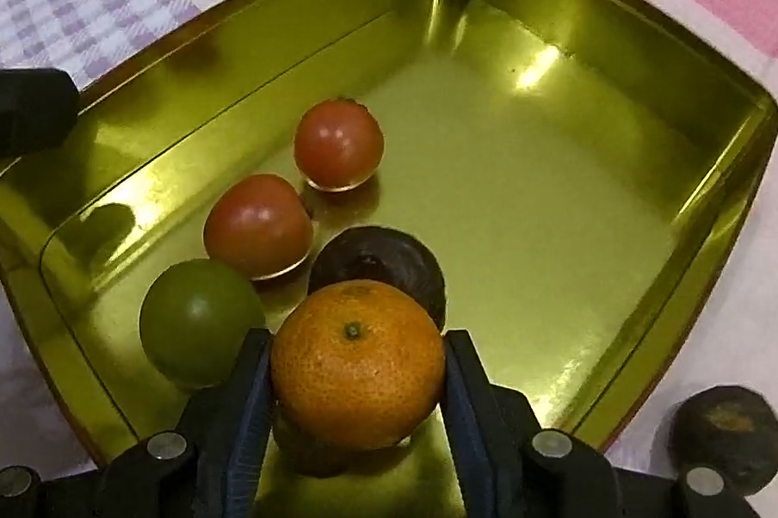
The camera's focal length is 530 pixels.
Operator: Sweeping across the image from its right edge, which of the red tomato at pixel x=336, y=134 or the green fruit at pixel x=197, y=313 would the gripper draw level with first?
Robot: The red tomato
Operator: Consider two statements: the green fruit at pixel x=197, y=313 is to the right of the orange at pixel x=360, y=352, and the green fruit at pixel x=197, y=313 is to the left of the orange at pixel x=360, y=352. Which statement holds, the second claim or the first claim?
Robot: The second claim
